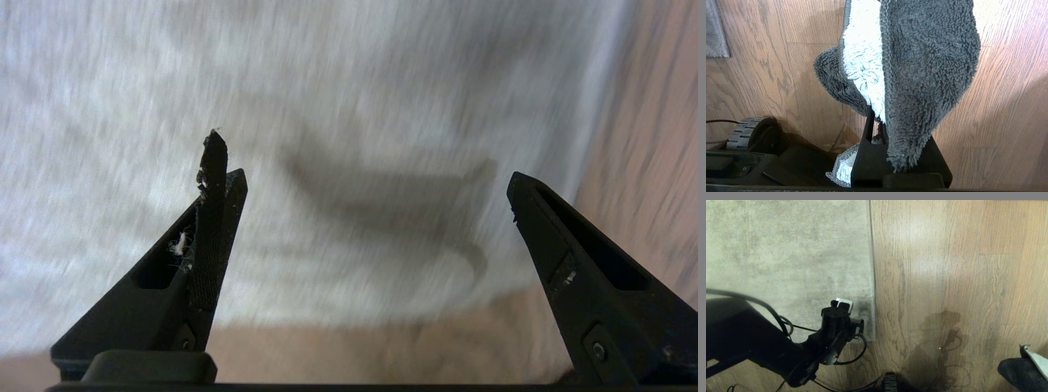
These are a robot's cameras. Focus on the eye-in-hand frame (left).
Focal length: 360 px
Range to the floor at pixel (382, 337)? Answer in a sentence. The floor at pixel (382, 337) sits 302 millimetres from the camera.
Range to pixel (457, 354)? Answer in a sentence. Pixel (457, 354) sits 334 millimetres from the camera.
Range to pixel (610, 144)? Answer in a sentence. Pixel (610, 144) sits 179 millimetres from the camera.
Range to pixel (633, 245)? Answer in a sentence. Pixel (633, 245) sits 236 millimetres from the camera.
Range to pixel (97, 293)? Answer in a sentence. Pixel (97, 293) sits 220 millimetres from the camera.
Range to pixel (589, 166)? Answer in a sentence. Pixel (589, 166) sits 187 millimetres from the camera.
